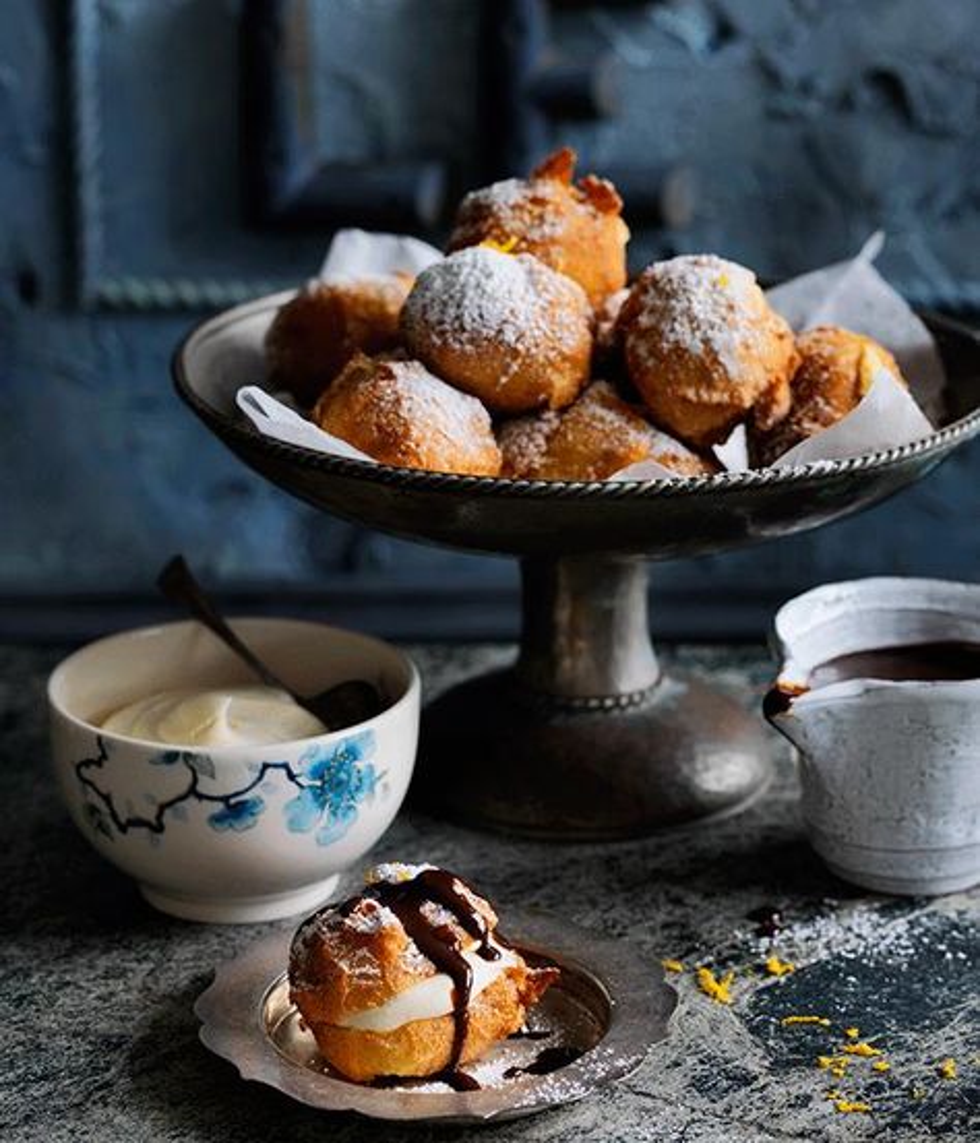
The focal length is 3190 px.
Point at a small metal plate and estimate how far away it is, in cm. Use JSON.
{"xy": [563, 1022], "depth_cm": 93.1}
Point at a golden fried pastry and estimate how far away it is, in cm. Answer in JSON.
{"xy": [410, 976], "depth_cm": 89.3}
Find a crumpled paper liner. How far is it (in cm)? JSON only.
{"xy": [790, 298], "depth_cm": 113.3}
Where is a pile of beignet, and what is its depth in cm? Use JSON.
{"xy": [559, 348], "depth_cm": 100.7}
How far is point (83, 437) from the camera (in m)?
1.435
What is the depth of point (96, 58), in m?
1.374
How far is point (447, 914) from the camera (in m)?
0.913
